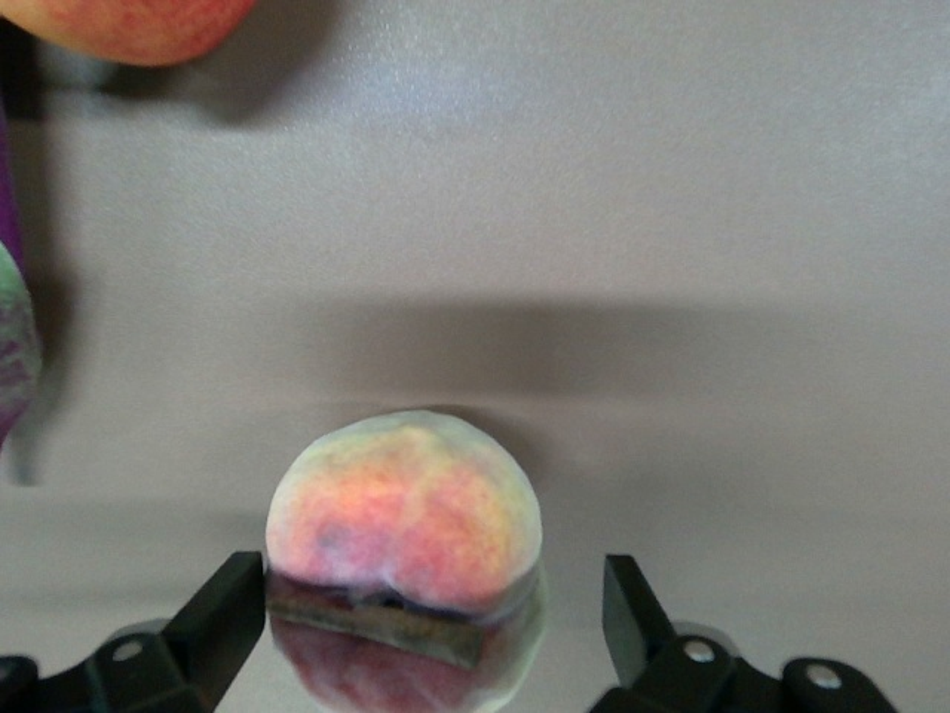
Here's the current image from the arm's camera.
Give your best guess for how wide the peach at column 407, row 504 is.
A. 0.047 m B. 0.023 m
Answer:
A.
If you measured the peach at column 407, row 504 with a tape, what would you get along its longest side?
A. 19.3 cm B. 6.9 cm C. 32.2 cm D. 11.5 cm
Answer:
B.
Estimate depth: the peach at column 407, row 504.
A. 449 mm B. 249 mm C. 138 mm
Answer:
C.
